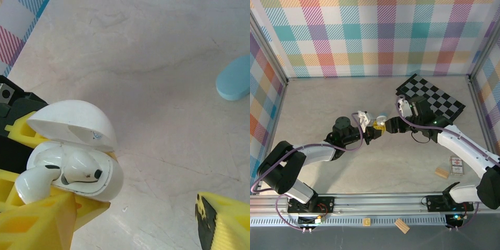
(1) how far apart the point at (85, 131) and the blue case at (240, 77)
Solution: 9.1 inches.
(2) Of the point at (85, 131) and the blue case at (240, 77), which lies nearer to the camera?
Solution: The point at (85, 131).
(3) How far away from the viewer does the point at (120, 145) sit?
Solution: 13.2 inches.
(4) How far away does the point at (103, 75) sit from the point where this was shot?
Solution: 15.7 inches.
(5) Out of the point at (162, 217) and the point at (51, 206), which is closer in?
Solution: The point at (51, 206).
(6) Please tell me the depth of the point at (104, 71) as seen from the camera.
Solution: 15.7 inches.
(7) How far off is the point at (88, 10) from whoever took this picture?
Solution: 19.1 inches.
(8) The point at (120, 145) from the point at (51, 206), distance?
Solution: 10.2 inches.
